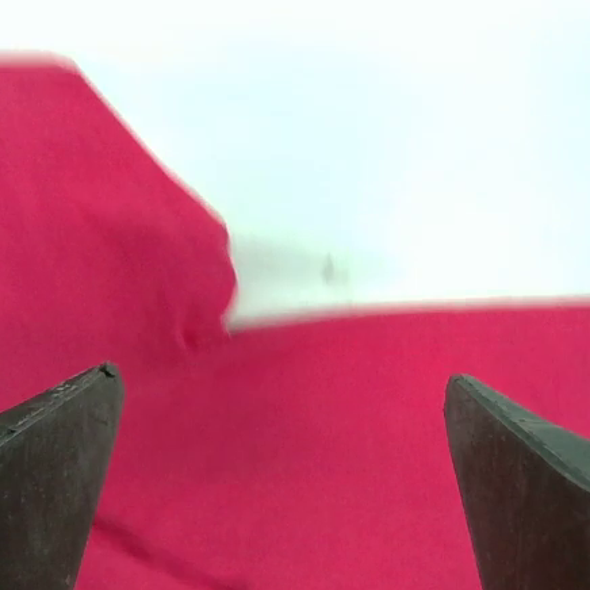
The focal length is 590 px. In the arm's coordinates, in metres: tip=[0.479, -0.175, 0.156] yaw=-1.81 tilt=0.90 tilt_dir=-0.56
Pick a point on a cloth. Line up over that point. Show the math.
Cloth: at (10, 253)
Spot straight below the gripper: (179, 339)
Gap right in the picture ≈ -0.074 m
Gap up in the picture ≈ 0.039 m
Picture right, in the arm's axes = (cos(yaw), sin(yaw)) = (cos(-1.81), sin(-1.81)) = (-0.237, -0.972)
Picture up, in the arm's axes = (-sin(yaw), cos(yaw)) = (0.972, -0.237)
Move = gap right × picture right + gap up × picture up = -0.074 × (-0.237, -0.972) + 0.039 × (0.972, -0.237) = (0.055, 0.063) m
New position = tip + move = (0.479, -0.175) + (0.055, 0.063) = (0.534, -0.112) m
Distance to move = √(0.055² + 0.063²) = 0.084 m
Lined up before moving (within 0.02 m)? 0.084 ≥ 0.02, so no
